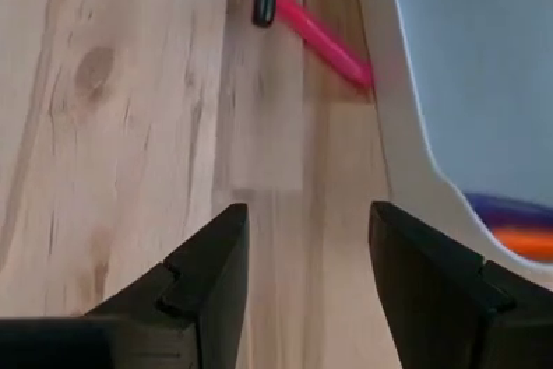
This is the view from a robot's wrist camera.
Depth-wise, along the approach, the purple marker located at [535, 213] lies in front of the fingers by 10 centimeters.
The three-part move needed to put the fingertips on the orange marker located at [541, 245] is 11 centimeters right, 6 centimeters down and 8 centimeters forward.
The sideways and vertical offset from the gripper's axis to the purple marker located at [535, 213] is 12 centimeters right and 5 centimeters down.
